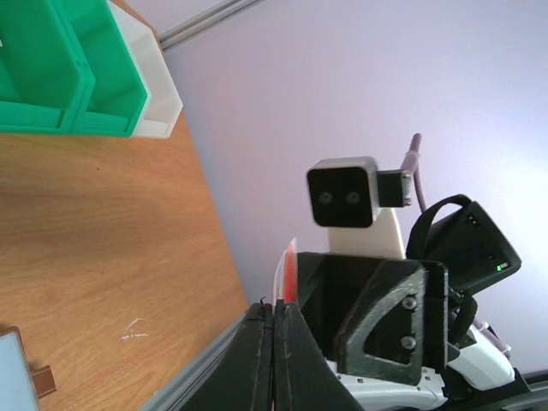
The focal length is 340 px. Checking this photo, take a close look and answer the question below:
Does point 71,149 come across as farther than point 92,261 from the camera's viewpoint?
Yes

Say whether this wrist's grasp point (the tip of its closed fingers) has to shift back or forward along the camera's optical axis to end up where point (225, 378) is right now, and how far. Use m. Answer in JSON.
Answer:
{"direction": "back", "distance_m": 0.038}

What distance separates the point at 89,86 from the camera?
0.35 metres

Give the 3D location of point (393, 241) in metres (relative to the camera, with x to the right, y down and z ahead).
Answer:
(0.076, 0.024, 0.208)

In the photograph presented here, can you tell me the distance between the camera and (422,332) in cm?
17.8

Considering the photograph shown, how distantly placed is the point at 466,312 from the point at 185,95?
761 mm

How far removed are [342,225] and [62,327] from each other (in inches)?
10.85

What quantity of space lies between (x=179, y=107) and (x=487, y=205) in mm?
633

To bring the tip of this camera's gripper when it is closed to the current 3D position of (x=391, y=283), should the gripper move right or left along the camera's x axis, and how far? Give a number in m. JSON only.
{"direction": "right", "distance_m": 0.059}

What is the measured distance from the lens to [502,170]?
0.68 m

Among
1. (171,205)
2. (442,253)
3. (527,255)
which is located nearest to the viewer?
(442,253)

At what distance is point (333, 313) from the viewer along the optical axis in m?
0.21

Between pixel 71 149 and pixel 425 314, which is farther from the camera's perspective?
pixel 71 149

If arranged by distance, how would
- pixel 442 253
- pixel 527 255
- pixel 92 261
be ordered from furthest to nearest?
pixel 527 255 → pixel 92 261 → pixel 442 253

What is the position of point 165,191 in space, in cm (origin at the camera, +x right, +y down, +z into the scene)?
(-18.2, -2.0, 57.8)

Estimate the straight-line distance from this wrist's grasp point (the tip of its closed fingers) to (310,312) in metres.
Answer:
0.12

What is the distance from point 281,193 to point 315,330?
1.894ft

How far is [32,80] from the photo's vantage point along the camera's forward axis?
0.35m

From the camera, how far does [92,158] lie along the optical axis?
0.43m

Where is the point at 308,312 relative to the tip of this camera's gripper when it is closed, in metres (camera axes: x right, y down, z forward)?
(0.022, 0.033, 0.109)

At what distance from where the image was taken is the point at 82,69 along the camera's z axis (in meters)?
0.34

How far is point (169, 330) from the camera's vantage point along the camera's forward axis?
0.45 m

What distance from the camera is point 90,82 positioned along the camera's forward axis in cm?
34.9

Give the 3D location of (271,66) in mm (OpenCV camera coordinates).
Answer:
(1, -323, 789)

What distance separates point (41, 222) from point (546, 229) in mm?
847

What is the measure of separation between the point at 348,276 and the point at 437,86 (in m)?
0.66

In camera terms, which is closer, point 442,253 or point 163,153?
point 442,253
